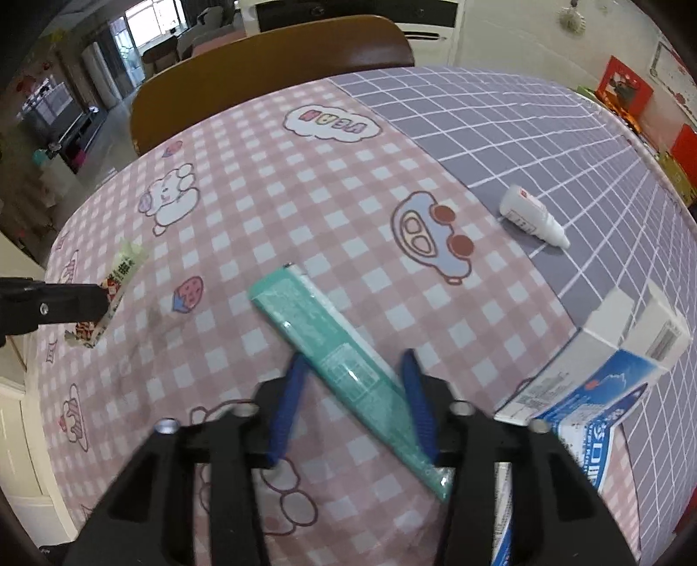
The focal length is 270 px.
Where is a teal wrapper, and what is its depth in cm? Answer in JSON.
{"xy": [348, 370], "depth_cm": 12.1}
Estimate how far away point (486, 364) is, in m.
0.123
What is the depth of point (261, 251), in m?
0.153
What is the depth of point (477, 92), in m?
0.252
